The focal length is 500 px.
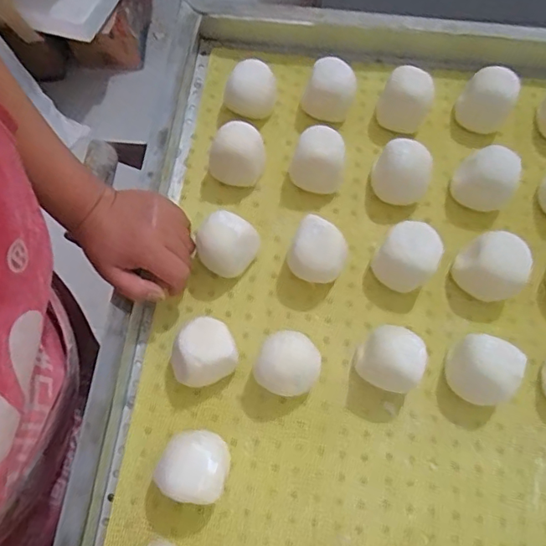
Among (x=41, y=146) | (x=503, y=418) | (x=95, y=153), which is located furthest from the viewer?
(x=95, y=153)

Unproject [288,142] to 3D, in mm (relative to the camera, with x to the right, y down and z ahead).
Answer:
(18, -149, 576)

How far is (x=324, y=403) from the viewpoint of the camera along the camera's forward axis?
19.05 inches

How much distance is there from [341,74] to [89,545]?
20.68 inches

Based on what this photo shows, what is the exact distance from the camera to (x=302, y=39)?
605mm

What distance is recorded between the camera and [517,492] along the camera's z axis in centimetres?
45.6

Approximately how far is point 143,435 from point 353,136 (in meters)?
0.40

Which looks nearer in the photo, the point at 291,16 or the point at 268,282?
the point at 268,282

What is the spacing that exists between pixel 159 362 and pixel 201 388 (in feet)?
0.16

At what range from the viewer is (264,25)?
1.969 ft

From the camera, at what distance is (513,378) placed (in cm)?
43.2

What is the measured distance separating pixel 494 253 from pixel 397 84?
22.5 centimetres

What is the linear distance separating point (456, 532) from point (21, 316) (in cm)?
39.8

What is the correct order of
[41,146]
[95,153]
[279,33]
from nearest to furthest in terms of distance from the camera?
[41,146] → [95,153] → [279,33]

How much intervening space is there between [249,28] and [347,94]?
0.16 m

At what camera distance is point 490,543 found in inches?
17.43

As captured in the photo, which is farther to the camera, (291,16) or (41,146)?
(291,16)

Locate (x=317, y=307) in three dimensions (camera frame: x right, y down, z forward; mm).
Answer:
(45, 35, 508)

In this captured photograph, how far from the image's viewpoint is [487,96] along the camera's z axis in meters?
0.57

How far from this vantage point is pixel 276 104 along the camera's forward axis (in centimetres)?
60.9

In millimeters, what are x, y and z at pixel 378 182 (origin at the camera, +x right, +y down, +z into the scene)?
(115, -99, 548)

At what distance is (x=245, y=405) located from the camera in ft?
1.59

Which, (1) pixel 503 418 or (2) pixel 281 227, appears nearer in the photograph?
(1) pixel 503 418
